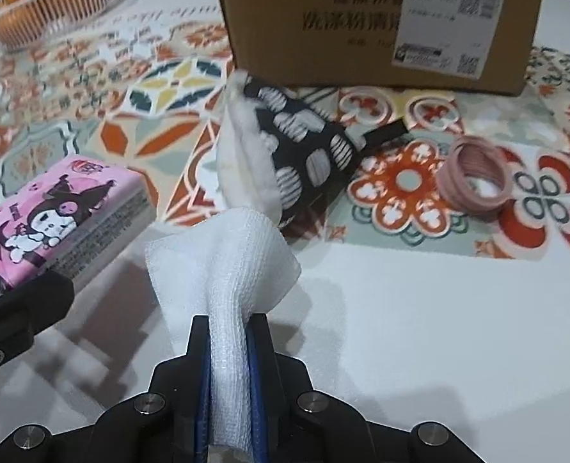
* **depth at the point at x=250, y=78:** 21.0 cm.
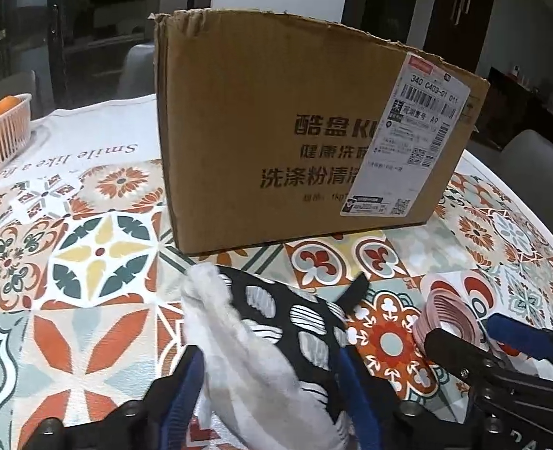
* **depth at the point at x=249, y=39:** 11.7 cm.
